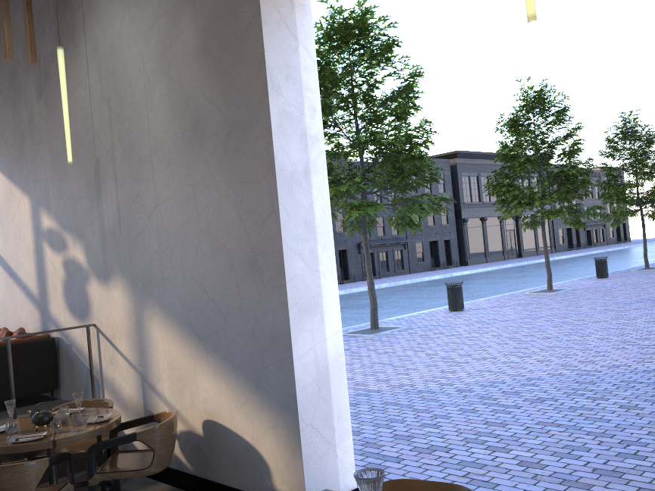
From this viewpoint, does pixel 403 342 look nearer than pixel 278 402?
No

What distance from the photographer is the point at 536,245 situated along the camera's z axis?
53.2 meters

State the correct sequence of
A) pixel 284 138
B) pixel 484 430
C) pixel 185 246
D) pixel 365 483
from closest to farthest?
pixel 365 483
pixel 284 138
pixel 185 246
pixel 484 430

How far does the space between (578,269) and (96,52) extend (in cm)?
3052

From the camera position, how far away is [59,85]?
23.1 feet

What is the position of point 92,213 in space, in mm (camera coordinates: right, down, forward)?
(-2339, -320, 6673)

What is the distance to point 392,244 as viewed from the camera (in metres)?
41.1

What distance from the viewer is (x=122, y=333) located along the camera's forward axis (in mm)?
6369

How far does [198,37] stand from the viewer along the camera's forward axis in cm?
519

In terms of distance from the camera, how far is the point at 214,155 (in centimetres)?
513

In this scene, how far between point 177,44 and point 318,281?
2.27 meters

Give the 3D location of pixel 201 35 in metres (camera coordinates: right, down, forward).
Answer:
(-0.97, -1.61, 5.16)

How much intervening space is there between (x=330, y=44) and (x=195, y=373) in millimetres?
10405

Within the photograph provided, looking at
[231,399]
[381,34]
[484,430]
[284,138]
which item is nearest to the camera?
[284,138]

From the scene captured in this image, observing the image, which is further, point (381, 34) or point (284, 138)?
point (381, 34)

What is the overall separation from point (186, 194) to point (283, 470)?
2273 millimetres

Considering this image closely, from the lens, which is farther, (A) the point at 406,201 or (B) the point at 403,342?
(A) the point at 406,201

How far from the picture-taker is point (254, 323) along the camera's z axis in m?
4.90

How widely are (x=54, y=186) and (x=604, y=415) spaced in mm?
6289

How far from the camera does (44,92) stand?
24.0 feet

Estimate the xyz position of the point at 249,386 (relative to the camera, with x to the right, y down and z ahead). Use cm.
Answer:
(-58, 104, 500)

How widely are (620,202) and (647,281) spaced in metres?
5.31

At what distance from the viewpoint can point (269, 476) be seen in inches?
192
